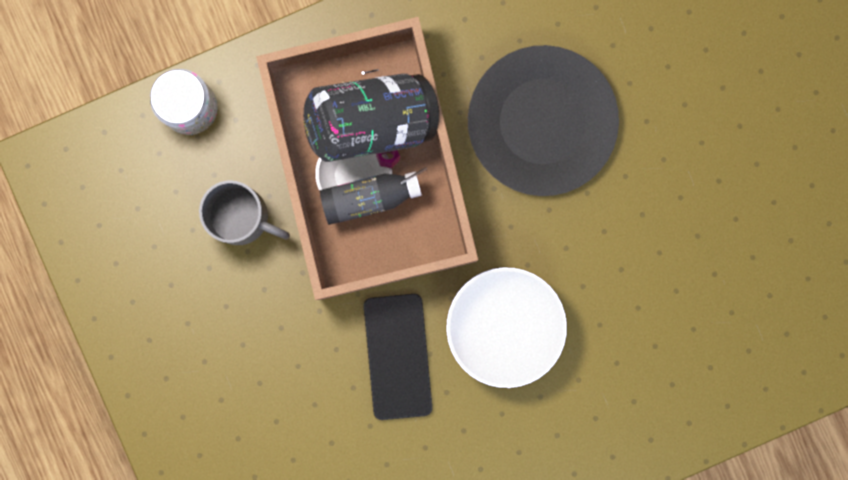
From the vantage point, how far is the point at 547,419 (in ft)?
8.563

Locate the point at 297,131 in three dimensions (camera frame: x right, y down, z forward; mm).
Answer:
(-158, -136, 2618)

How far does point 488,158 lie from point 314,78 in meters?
0.240

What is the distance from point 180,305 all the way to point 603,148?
56.3 centimetres

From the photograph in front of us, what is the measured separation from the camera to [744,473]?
10.673 ft

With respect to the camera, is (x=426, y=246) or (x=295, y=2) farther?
(x=295, y=2)

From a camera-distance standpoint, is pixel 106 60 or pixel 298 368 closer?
pixel 298 368

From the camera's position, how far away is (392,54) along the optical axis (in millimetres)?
2621

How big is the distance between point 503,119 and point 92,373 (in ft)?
1.981

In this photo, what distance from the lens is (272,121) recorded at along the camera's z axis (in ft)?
8.204

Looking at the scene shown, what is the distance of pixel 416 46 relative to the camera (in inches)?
99.48

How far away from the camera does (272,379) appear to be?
261.1cm

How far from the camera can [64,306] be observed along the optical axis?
2.613 m

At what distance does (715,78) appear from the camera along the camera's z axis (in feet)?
8.606

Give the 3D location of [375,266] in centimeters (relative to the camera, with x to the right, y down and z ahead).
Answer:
(-6.1, 3.3, 261.2)

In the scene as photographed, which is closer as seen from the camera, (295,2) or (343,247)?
(343,247)

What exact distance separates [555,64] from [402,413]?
47.5 centimetres
